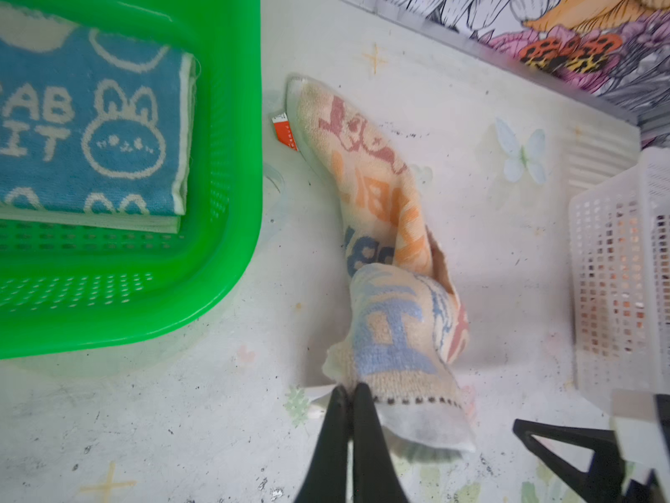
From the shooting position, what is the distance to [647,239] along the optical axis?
29.9cm

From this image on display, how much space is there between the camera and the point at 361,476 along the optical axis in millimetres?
62

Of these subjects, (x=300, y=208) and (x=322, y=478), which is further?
(x=300, y=208)

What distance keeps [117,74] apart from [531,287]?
492 mm

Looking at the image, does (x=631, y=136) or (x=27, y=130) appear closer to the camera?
(x=27, y=130)

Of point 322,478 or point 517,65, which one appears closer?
point 322,478

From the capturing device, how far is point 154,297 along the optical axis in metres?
0.157

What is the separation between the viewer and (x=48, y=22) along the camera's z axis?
19.9 centimetres

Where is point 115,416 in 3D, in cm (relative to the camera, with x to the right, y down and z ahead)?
(-16.1, 11.4, 22.3)

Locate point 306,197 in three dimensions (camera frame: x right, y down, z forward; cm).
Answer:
(-2.8, -5.0, 27.9)

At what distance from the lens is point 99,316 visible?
145 millimetres

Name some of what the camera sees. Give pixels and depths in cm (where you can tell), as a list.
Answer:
- white mesh basket (655,283)
- folded blue towel (68,130): 20.4 cm
- green mesh basket (220,261)

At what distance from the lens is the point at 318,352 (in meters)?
0.275

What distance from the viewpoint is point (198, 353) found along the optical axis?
0.242 metres

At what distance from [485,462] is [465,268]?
0.218m

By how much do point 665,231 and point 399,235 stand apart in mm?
537

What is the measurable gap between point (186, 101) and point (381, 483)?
0.829 feet

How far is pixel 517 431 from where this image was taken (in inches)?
10.49
